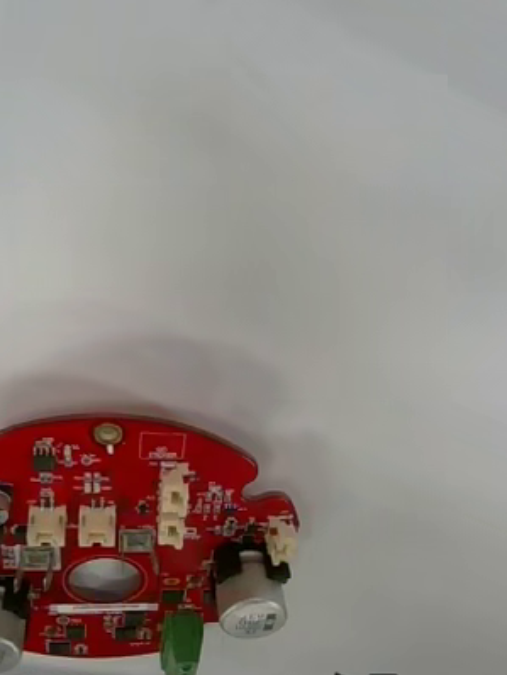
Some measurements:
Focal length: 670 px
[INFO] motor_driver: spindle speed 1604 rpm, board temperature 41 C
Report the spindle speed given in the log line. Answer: The spindle speed is 1604 rpm.
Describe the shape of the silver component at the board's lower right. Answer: Cylindrical, like a short can.
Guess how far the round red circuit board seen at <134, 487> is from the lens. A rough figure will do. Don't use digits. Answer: Fourteen centimetres
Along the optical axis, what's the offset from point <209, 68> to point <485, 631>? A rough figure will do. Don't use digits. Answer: Nine centimetres
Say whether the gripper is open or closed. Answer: The gripper's fingers can't be seen clearly in this photo, so I can't tell.
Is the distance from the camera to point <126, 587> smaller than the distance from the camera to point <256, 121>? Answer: No
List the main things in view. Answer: A circuit board with electronic components, on a pale surface.
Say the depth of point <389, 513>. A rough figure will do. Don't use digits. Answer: Eighteen centimetres
